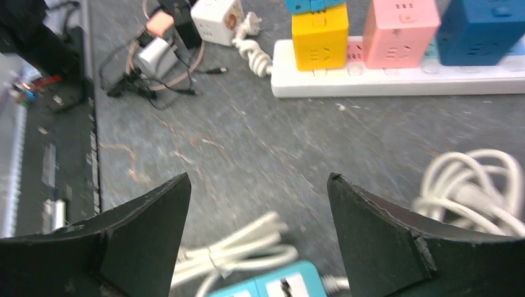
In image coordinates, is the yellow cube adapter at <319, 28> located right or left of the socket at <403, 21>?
left

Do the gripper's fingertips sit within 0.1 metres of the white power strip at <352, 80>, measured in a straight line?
no

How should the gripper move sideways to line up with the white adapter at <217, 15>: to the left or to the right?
left

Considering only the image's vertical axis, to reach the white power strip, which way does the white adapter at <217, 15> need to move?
down

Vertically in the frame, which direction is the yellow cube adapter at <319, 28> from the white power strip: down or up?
up

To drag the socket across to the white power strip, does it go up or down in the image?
down

